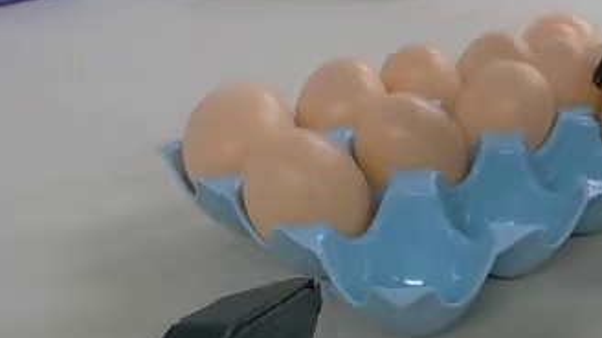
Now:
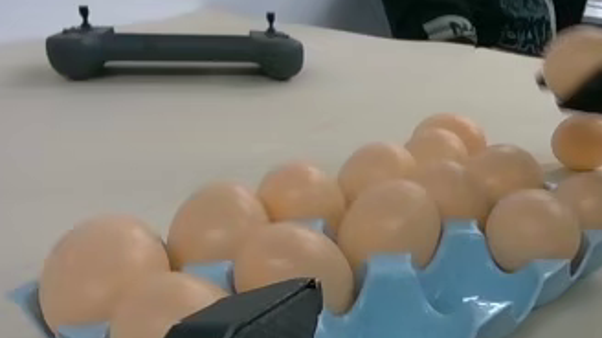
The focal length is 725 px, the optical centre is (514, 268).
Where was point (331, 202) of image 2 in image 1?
[448, 86]
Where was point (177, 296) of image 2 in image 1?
[304, 152]
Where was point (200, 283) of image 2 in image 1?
[326, 142]
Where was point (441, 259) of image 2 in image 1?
[553, 143]
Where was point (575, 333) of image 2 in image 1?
out of view
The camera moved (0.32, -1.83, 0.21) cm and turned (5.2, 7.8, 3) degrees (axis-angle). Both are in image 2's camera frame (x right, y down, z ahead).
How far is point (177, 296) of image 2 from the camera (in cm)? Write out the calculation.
In image 1: (304, 152)
Lens distortion: small
Corrected for the turn = (304, 152) rotated by (-5.2, -7.8, -3) degrees = (190, 229)
Parallax in y = 229 - 296 = -67 px
Pixels from centre = 229 - 268 = -39 px
Depth = (focal length * move down - pixels from centre * move ahead) / parallax = (725 * (-1.83) - (-39) * 0.21) / (-67) = (-1326.75 - (-8.19)) / (-67) = -1318.56 / (-67) = 19.7 cm
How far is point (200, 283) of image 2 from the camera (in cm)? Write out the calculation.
In image 1: (326, 142)
Lens distortion: small
Corrected for the turn = (326, 142) rotated by (-5.2, -7.8, -3) degrees = (214, 218)
Parallax in y = 218 - 283 = -65 px
Pixels from centre = 218 - 268 = -50 px
Depth = (focal length * move down - pixels from centre * move ahead) / parallax = (725 * (-1.83) - (-50) * 0.21) / (-65) = (-1326.75 - (-10.5)) / (-65) = -1316.25 / (-65) = 20.2 cm
